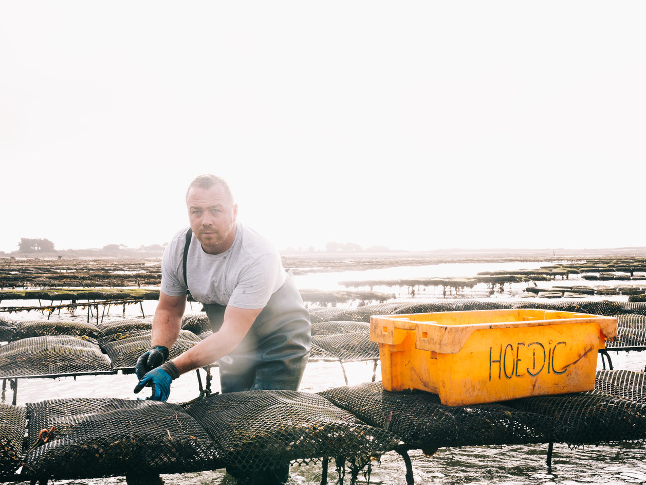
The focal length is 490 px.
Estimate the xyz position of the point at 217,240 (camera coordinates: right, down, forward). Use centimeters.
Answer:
(-73, -1, 343)

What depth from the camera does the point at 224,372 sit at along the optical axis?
416cm

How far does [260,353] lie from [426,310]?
5.85 metres

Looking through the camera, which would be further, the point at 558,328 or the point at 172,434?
the point at 558,328

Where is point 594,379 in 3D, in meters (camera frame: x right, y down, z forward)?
(2.08, 1.05, 3.68)

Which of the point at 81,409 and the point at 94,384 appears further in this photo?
the point at 94,384

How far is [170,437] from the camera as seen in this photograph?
9.30ft

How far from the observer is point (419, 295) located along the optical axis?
89.6ft

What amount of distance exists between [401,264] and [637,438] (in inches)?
2894

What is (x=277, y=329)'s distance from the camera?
384cm

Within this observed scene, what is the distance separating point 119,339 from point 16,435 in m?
4.51

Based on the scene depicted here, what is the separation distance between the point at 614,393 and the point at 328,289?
2260 cm

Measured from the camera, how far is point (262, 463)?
9.03 ft

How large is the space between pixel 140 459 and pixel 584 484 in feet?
12.0

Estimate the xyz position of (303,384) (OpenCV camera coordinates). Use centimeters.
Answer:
(-31, 230, 794)

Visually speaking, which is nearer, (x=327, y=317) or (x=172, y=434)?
(x=172, y=434)

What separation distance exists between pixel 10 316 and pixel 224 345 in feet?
59.1

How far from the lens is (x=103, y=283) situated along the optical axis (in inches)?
1388

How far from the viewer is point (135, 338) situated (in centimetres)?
676

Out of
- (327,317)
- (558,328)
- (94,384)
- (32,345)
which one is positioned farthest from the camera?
(327,317)

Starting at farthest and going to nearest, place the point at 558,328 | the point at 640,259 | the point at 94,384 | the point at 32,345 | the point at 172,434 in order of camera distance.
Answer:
the point at 640,259 → the point at 94,384 → the point at 32,345 → the point at 558,328 → the point at 172,434

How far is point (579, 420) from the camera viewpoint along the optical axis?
3.12 metres

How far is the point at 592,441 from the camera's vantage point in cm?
311
